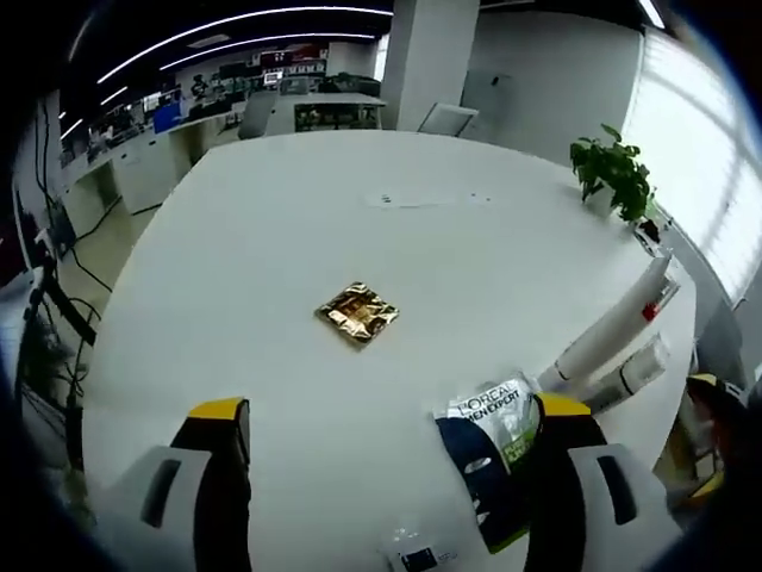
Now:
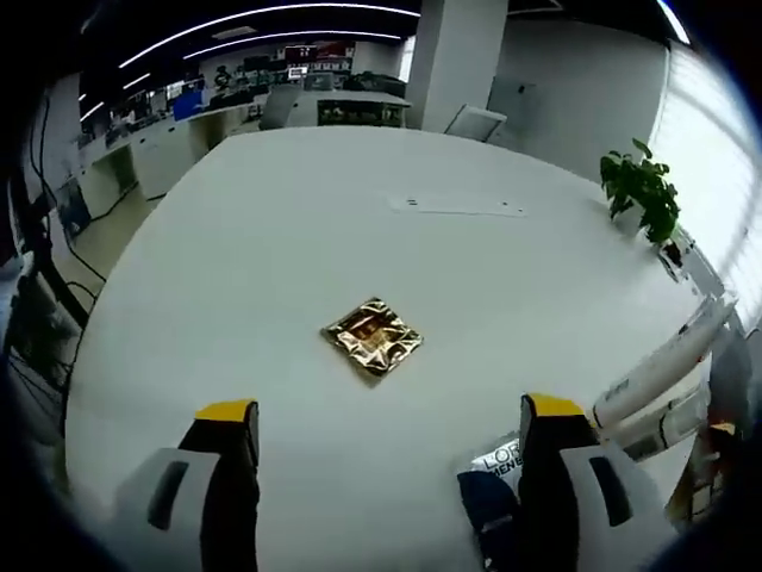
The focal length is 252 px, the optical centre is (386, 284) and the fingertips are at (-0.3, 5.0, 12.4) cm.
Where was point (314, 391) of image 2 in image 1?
[310, 360]
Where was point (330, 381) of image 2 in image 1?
[321, 352]
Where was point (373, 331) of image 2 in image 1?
[357, 308]
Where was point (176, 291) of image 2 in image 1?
[180, 292]
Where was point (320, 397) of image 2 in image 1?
[315, 364]
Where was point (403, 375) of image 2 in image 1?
[385, 341]
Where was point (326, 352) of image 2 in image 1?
[318, 327]
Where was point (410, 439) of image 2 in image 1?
[393, 392]
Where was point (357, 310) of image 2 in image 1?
[343, 292]
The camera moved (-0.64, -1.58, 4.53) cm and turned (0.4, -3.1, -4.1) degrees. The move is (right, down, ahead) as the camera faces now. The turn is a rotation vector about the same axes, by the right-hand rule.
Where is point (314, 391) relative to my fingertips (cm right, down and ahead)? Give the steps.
Match in image 1: (310, 360)
Lens distortion: too large to triangulate
Depth by eye: about 17.2 cm
Right of the camera: about -5.4 cm
Down from the camera: about 8.0 cm
From the fingertips = (right, down, depth) - fingertips = (-5.4, 8.0, 17.2) - (-0.3, 5.0, 12.4) = (-5.1, 3.0, 4.8) cm
Between the fingers? no
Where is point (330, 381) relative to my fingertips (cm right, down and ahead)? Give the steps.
Match in image 1: (321, 352)
Lens distortion: too large to triangulate
Depth by eye: about 17.9 cm
Right of the camera: about -4.3 cm
Down from the camera: about 7.4 cm
From the fingertips = (right, down, depth) - fingertips = (-4.3, 7.4, 17.9) - (-0.3, 5.0, 12.4) = (-4.0, 2.4, 5.5) cm
Between the fingers? no
